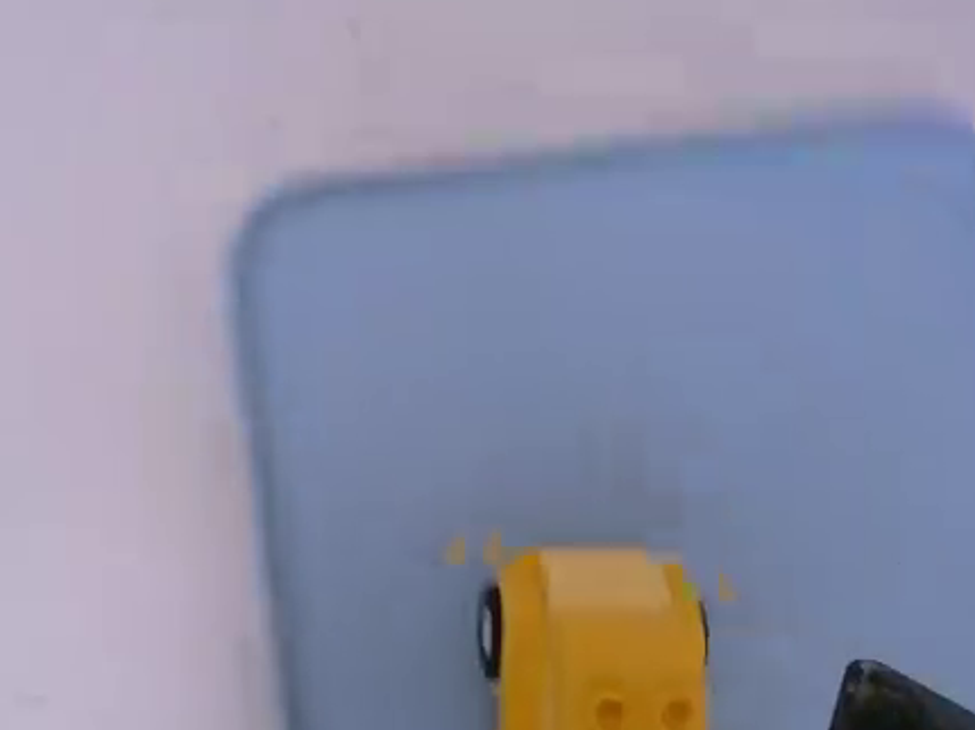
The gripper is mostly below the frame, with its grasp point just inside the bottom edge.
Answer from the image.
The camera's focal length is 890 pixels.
Fingertips to the blue tray at (370, 384), what's the distance? Tell me briefly.
approx 193 millimeters

